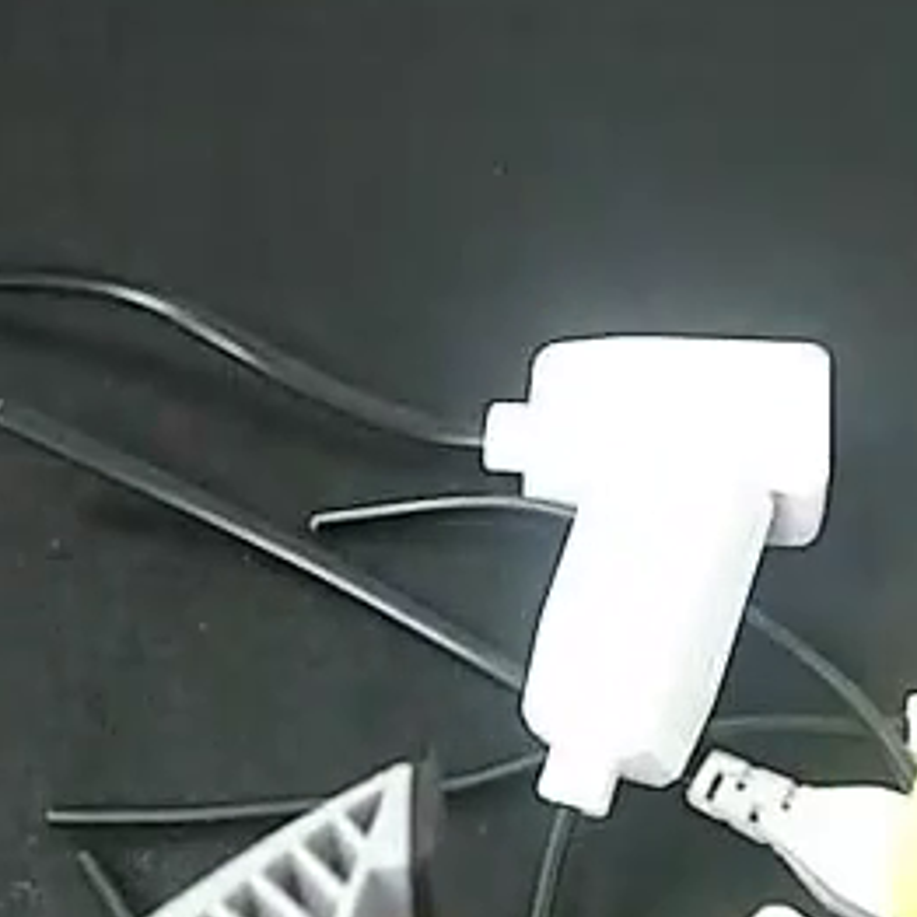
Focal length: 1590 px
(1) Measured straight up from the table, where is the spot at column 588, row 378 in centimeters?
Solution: It's 1.9 centimetres up.
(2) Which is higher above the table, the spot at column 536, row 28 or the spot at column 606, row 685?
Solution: The spot at column 606, row 685 is higher.
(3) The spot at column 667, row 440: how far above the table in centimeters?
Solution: It's 2.0 centimetres up.
